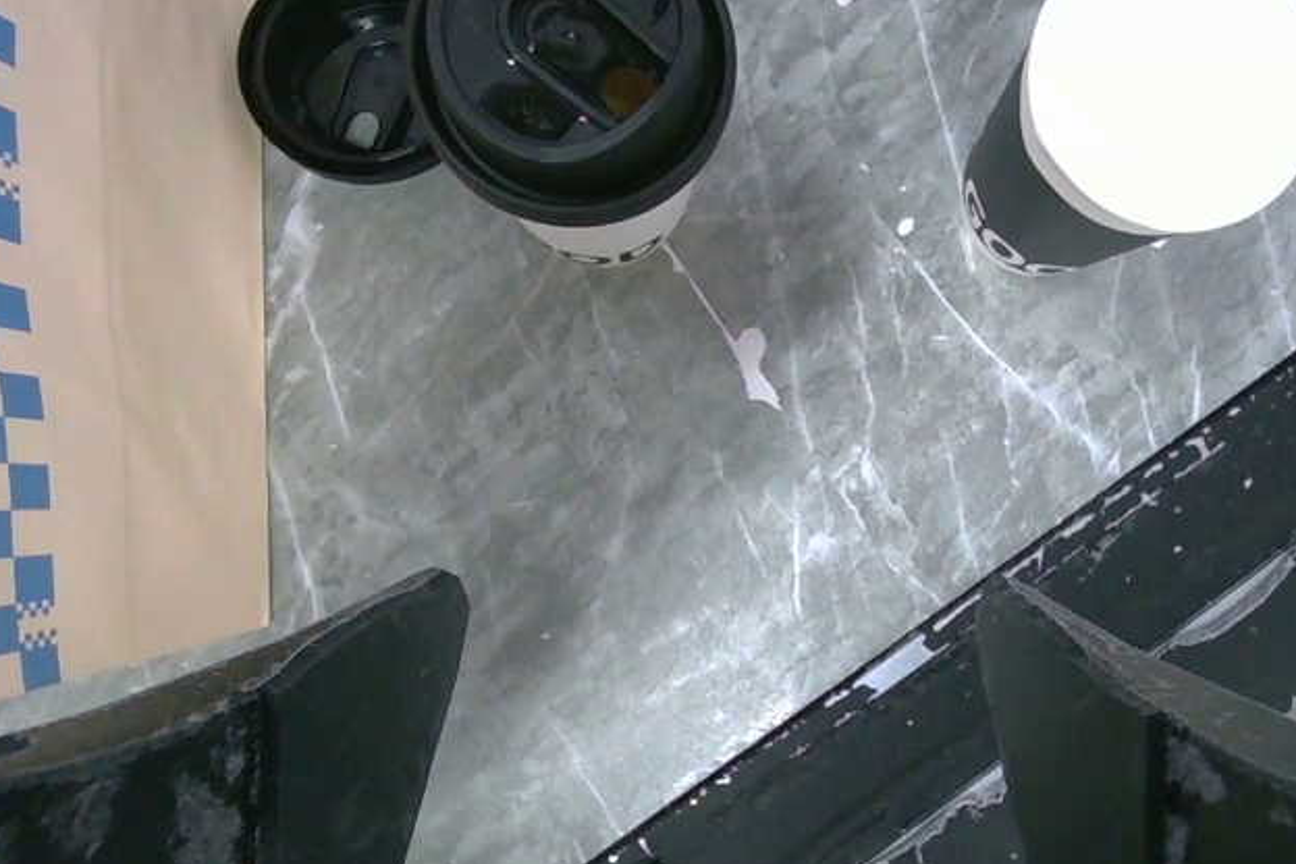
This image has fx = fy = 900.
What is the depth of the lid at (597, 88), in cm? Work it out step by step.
Actual size ≈ 7.0 cm
Edge pixels: (437, 88), (711, 88)
Size in pixels = 711 - 437 = 274 px
Distance = focal length × actual size / size in pixels = 900 × 7.0 / 274 = 23.0 cm
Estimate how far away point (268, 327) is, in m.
0.34
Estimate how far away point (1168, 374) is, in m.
0.37
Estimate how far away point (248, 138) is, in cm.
33.2
